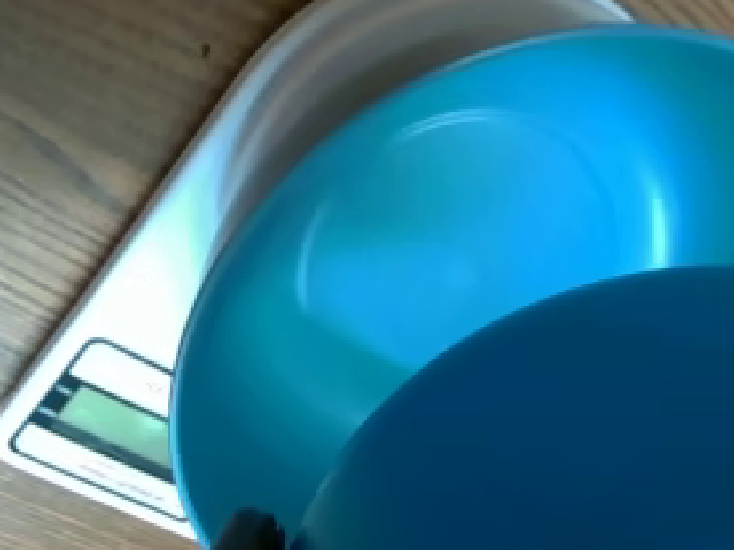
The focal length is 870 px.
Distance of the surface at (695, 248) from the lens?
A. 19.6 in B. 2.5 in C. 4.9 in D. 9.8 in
D
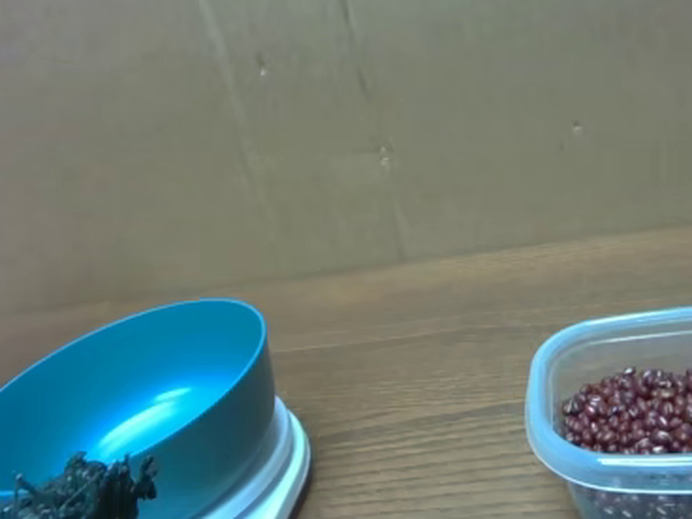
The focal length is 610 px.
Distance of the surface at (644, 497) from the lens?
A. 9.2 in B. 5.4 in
A
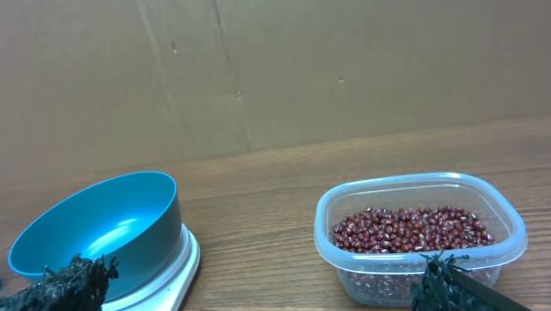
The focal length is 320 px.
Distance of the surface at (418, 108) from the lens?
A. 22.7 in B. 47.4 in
A
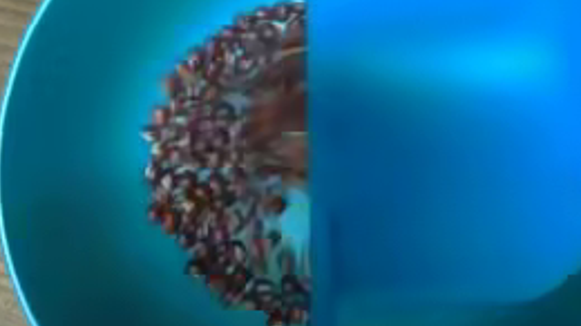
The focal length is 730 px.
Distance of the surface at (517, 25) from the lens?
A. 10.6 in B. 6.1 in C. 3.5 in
C
